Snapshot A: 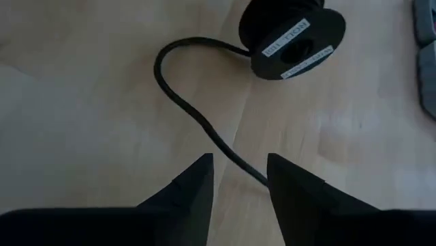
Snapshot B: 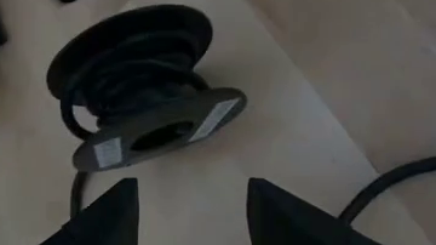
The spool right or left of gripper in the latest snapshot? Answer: left
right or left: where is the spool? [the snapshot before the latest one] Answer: right
